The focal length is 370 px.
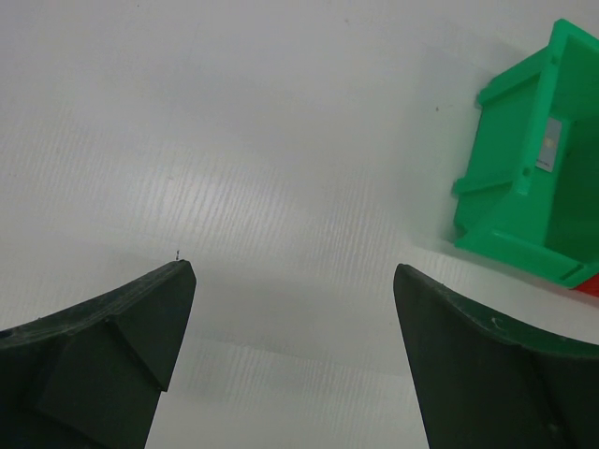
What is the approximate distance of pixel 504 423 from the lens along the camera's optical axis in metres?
0.07

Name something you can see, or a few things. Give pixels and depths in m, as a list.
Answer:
- green bin (515, 187): 0.238 m
- pale grey card (552, 144): 0.331 m

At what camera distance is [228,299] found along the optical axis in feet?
0.89

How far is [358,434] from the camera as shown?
11.38 inches

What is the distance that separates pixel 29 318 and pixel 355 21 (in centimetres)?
32.4

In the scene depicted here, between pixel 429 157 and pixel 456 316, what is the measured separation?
0.25 metres

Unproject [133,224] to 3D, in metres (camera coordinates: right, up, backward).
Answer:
(-0.115, -0.001, -0.257)

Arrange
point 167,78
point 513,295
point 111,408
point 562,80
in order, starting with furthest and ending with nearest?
point 513,295
point 562,80
point 167,78
point 111,408

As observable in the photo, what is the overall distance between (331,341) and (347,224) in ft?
0.31

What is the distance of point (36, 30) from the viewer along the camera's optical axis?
24.8cm

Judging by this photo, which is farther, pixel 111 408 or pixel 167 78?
pixel 167 78

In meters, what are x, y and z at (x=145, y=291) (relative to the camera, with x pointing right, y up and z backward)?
(-0.045, -0.020, -0.108)

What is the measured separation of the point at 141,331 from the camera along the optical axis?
10.4 cm

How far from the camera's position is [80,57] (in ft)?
0.83

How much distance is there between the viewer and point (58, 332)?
0.249ft

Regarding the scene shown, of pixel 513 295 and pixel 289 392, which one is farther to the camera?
pixel 513 295

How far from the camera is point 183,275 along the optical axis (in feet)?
0.46

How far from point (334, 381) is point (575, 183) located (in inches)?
10.44
